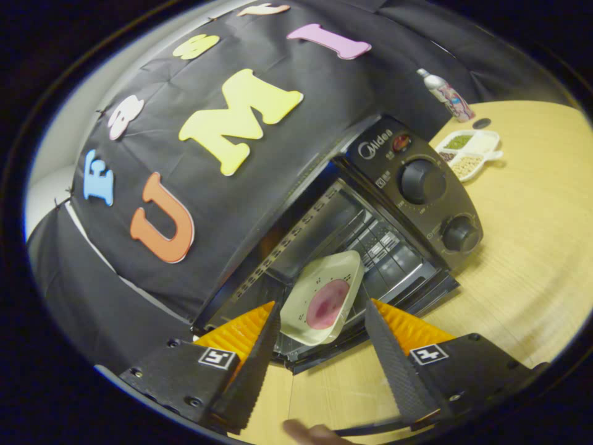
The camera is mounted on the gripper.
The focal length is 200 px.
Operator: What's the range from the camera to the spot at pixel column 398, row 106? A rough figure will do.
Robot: 0.46 m.
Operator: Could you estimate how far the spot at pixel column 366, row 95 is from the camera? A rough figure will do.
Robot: 0.45 m.
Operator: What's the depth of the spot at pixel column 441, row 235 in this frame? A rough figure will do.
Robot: 0.14 m.
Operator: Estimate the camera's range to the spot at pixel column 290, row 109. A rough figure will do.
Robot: 0.49 m.
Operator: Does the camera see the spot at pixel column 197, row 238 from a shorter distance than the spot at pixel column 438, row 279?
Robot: No.
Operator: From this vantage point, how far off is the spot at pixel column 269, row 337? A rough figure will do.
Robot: 0.10 m.
